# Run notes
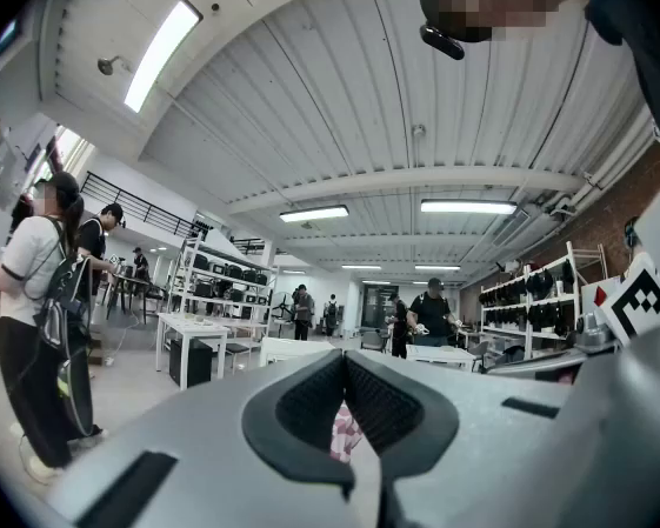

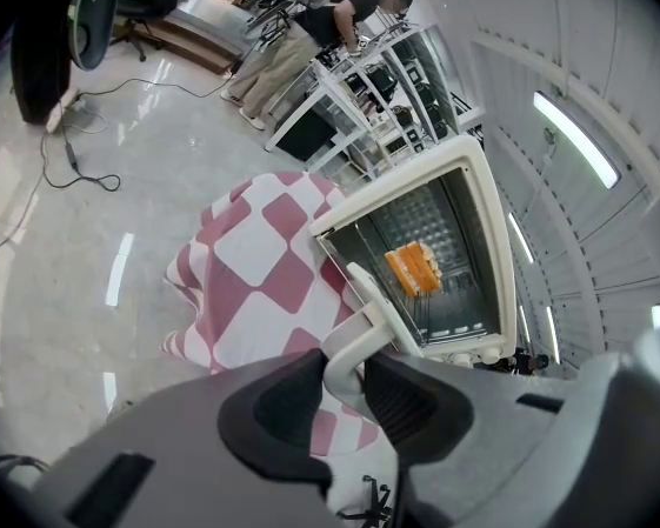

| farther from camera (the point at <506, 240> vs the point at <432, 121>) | The point at <432, 121> |
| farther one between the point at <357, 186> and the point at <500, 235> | The point at <357, 186> |
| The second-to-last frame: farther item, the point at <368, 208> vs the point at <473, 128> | The point at <368, 208> |
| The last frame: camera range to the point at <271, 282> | 0.2 meters |
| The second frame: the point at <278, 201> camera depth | 0.3 meters |
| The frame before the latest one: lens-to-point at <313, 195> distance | 2.5 meters |
